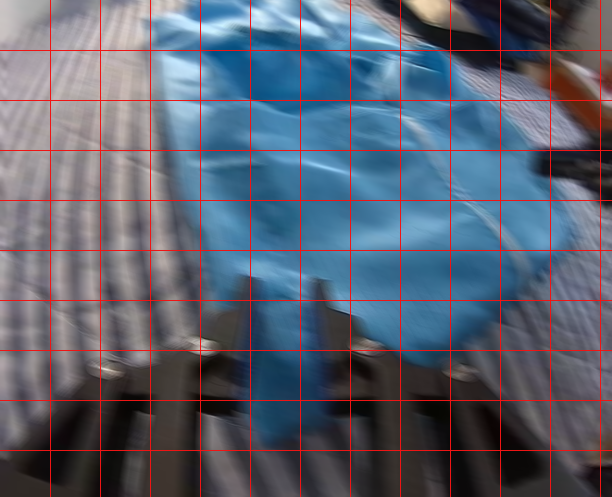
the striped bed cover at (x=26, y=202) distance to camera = 15 cm
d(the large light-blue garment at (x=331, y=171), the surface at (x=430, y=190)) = 7 cm
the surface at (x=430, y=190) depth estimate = 18 cm
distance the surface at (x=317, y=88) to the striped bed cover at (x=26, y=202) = 24 cm
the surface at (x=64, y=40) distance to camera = 26 cm
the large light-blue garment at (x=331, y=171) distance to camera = 17 cm
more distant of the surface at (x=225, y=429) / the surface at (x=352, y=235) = The surface at (x=352, y=235)
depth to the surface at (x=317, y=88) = 22 cm
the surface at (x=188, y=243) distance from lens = 17 cm
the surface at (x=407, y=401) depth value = 6 cm
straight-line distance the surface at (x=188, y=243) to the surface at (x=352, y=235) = 9 cm
